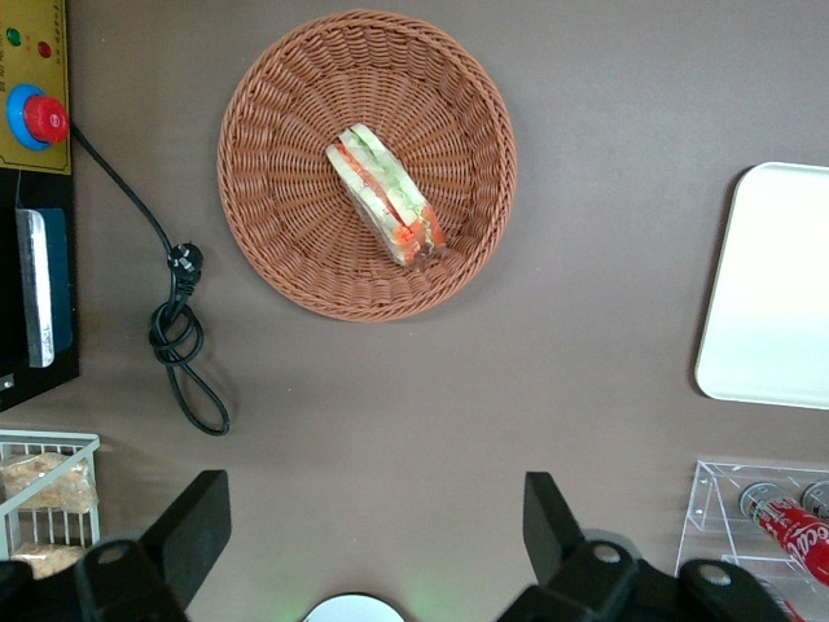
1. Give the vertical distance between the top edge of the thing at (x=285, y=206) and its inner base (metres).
0.043 meters
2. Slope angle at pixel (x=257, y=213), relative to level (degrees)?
57°
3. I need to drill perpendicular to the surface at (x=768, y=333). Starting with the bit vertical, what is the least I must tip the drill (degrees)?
1°
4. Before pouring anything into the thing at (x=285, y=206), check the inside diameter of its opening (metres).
0.275 meters
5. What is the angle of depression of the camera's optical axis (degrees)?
79°
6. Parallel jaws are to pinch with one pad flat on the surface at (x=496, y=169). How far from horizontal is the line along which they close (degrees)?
28°
